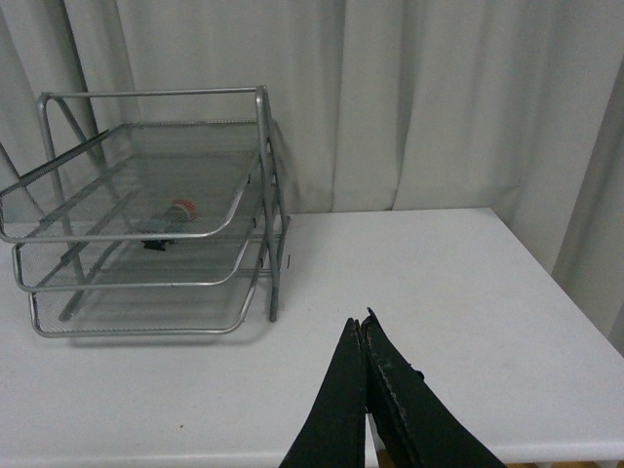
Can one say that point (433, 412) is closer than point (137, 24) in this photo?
Yes

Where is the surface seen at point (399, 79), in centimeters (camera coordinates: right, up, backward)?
(13.6, 24.9, -60.4)

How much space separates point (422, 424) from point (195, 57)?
0.626 m

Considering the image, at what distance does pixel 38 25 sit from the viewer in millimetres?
547

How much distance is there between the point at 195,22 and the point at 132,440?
0.532 metres

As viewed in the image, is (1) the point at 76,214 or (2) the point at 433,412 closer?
(2) the point at 433,412

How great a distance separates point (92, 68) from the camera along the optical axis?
1.909 ft

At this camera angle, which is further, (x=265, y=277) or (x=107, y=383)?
(x=265, y=277)

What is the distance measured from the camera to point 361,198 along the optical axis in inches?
28.14

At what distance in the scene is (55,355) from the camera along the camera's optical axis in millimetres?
462

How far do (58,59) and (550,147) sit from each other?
2.579ft

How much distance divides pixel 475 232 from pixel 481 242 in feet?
0.100

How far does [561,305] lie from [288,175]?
0.463 metres

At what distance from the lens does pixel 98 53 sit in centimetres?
56.5

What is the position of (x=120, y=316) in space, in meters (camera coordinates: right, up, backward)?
(-0.256, -0.104, -0.514)

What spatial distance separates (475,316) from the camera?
50.0cm

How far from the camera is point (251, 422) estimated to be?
0.382m

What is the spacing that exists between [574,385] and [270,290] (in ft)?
1.233

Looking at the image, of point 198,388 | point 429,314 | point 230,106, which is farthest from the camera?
point 230,106

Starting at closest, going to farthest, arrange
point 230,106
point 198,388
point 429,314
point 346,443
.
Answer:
point 346,443 → point 198,388 → point 429,314 → point 230,106

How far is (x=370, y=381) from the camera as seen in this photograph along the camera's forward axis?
0.082 meters

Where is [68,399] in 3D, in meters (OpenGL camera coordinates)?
(-0.259, -0.171, -0.409)

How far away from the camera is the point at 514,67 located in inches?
23.42
